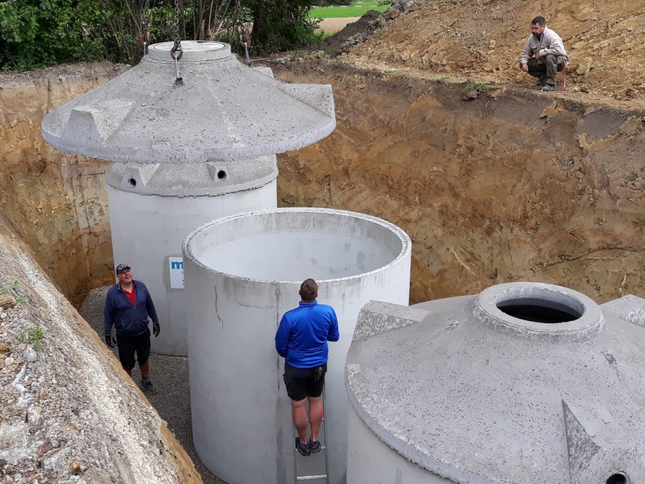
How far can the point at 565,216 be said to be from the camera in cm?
961

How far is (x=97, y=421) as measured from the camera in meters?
3.36

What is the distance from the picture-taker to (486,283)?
10.6m

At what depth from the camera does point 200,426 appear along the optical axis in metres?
7.14

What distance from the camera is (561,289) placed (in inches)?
197

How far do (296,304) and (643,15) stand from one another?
8743 mm

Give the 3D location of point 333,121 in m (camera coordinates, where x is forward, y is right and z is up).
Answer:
(8.10, 0.13, 1.50)

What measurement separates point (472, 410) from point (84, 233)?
10146 millimetres

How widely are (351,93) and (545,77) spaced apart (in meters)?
3.84

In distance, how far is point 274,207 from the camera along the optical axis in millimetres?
9217

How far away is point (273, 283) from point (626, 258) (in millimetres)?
5413

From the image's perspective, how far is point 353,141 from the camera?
12.8 m

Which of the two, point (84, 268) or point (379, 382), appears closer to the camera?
point (379, 382)

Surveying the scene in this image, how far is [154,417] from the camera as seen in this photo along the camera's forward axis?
4.29 m

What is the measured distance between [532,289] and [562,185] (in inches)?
201

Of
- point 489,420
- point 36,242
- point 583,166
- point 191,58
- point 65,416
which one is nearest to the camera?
point 65,416

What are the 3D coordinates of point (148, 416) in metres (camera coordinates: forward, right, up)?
(4.22, -1.13, -1.13)

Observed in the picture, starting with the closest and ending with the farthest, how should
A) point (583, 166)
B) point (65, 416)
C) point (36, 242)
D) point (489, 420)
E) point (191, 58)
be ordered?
point (65, 416), point (489, 420), point (191, 58), point (583, 166), point (36, 242)

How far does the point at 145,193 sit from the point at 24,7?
7464 mm

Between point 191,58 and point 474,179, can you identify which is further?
point 474,179

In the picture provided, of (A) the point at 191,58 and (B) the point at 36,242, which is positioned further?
(B) the point at 36,242

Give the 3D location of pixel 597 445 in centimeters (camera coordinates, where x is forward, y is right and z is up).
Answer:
(363, 151, -112)

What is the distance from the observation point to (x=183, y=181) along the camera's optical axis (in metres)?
8.68
